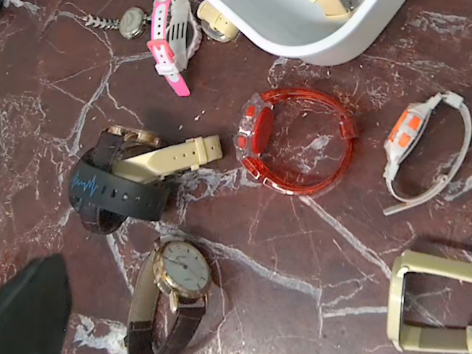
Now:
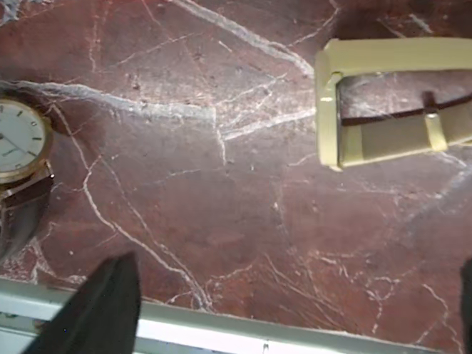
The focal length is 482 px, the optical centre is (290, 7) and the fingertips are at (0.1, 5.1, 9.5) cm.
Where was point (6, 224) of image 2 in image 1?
[172, 329]
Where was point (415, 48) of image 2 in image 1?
[458, 266]
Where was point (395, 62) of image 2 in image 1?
[443, 269]
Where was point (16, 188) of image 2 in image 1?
[187, 305]
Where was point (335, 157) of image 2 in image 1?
[397, 335]
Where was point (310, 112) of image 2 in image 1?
[386, 308]
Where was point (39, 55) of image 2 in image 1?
[218, 222]
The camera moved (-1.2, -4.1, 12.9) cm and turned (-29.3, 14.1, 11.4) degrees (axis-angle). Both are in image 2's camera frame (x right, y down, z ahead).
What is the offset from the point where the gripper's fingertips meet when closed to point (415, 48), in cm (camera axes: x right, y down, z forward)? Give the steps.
Same point in image 1: (458, 266)
Lens distortion: small
Without the rotation = (458, 266) rotated by (29.3, -14.1, -11.4) degrees = (338, -28)
Disparity in x = 338 - 415 = -77 px
Pixels from centre = 338 - 290 = 48 px
Depth = (focal length · move right - pixels from centre · move ahead) / disparity = (482 · (-1.2) - 48 · 12.9) / (-77) = (-578.4 - 619.2) / (-77) = -1197.6 / (-77) = 15.6 cm
Right of the camera = (x - centre x) · depth / focal length = (415 - 290) · 15.6 / 482 = 4.0 cm
Down from the camera = (y - centre y) · depth / focal length = (48 - 7) · 15.6 / 482 = 1.3 cm
From the fingertips = (right, down, depth) - fingertips = (4.0, 1.3, 15.6) - (0.1, 5.1, 9.5) = (3.9, -3.8, 6.1) cm
Between the fingers? no
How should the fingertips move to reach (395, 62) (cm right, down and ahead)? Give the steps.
Same point in image 1: (443, 269)
Lens distortion: small, but non-square pixels can throw off triangulation
Estimated depth ≈ 15.3 cm
Right of the camera = (x - centre x) · depth / focal length = (395 - 290) · 15.3 / 482 = 3.3 cm
Down from the camera = (y - centre y) · depth / focal length = (62 - 7) · 15.3 / 482 = 1.7 cm
From the fingertips = (right, down, depth) - fingertips = (3.3, 1.7, 15.3) - (0.1, 5.1, 9.5) = (3.2, -3.4, 5.8) cm
Between the fingers? no
